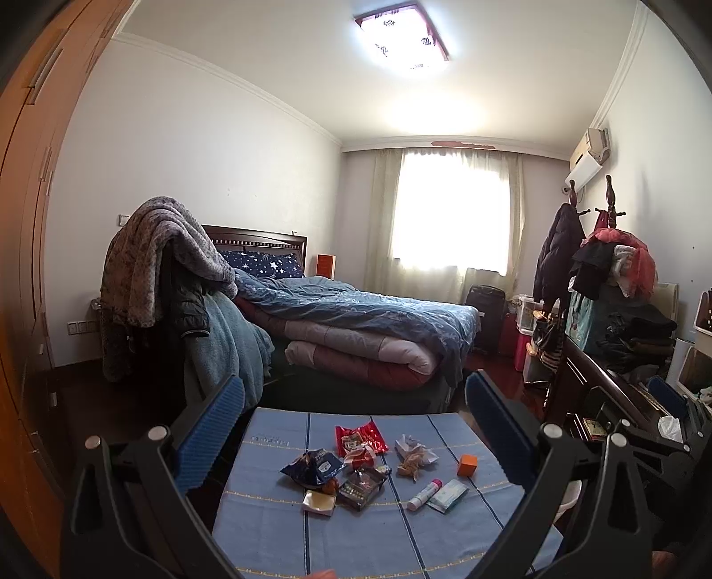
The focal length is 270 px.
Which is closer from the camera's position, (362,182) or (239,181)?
(239,181)

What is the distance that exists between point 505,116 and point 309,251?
114.26 inches

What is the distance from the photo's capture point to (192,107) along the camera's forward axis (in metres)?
1.62

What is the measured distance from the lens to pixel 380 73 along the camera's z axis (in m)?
1.85

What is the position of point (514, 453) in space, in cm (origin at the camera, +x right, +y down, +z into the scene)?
(5.2, 5.2, 6.9)

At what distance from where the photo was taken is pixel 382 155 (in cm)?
354.9

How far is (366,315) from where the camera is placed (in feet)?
3.11

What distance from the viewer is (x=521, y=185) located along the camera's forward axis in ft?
9.00

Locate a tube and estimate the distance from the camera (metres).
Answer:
[426, 491], 0.398 metres

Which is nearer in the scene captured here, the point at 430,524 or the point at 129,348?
the point at 430,524

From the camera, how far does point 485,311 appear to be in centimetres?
280.0

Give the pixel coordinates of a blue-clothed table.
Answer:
[266, 525]

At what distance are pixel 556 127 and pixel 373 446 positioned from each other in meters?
3.22

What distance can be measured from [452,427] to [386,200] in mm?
3353

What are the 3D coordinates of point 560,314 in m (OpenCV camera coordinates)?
(1.504, 0.139, 1.623)

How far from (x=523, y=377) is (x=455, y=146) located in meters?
2.84

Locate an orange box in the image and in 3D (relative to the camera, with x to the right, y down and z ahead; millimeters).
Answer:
(467,466), at (230, 353, 455)

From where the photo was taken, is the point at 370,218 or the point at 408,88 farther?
the point at 370,218

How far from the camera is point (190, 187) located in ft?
6.15

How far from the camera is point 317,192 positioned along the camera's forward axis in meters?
3.45
